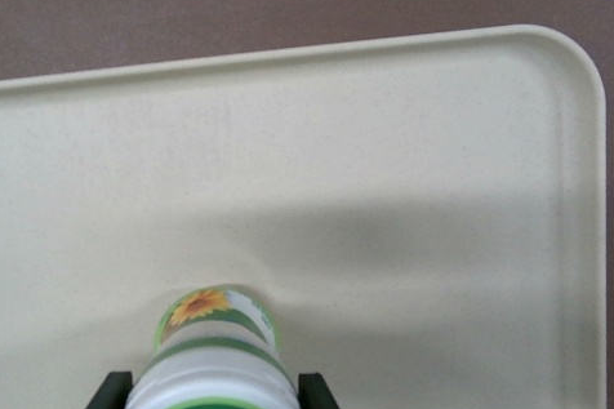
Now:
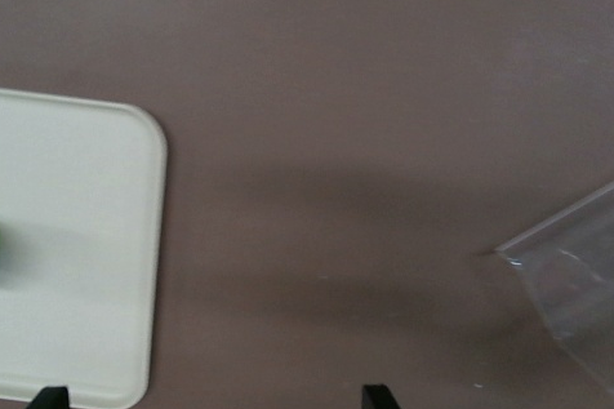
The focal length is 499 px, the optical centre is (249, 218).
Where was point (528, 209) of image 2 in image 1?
out of view
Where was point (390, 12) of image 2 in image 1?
out of view
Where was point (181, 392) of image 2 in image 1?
out of view
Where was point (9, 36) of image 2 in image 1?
out of view
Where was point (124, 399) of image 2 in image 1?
out of view
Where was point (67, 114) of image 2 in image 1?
[394, 84]
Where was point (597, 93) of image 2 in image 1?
out of view
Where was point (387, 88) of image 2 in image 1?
out of view
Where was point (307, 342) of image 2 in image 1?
out of view
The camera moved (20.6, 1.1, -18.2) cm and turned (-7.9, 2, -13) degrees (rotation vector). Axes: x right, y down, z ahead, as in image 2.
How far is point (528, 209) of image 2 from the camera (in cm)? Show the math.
Same point in image 1: out of view, so can't triangulate
Depth by eye ~ 39.5 cm
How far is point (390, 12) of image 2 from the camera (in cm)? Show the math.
Same point in image 1: out of view, so can't triangulate
Depth by eye ~ 35.8 cm
